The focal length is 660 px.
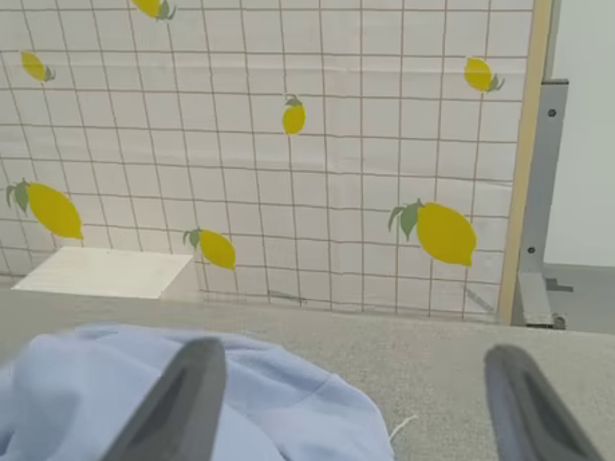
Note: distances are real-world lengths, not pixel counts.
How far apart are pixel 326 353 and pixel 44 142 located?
74.7 centimetres

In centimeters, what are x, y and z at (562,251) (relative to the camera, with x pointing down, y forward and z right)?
(3.4, 106.7, 41.8)

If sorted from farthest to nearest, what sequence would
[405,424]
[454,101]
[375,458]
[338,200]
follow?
[338,200] > [454,101] > [405,424] > [375,458]

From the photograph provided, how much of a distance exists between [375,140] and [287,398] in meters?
0.621

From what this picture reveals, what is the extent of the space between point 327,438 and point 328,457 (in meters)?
0.011

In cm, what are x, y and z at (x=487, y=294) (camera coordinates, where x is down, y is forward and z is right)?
(9.0, 92.6, 25.7)

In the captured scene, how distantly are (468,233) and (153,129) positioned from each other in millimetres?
455

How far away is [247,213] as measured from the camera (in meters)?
0.961

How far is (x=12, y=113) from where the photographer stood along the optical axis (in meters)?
0.978

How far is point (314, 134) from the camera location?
0.888m

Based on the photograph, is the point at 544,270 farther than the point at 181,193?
Yes

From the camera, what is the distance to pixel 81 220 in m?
1.031

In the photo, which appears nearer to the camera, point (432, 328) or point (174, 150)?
point (432, 328)

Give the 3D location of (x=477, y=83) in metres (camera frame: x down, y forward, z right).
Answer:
(-0.176, 0.813, 0.208)

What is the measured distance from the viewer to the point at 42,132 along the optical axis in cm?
98.2

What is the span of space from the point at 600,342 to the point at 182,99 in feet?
2.188

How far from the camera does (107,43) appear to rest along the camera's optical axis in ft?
2.957

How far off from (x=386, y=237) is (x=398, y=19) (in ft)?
0.938

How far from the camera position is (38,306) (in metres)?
0.454

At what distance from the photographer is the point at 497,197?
0.863 metres

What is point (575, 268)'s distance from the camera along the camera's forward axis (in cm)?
107.7

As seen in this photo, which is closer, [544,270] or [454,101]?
[454,101]

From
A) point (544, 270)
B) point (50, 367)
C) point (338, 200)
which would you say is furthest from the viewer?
point (544, 270)
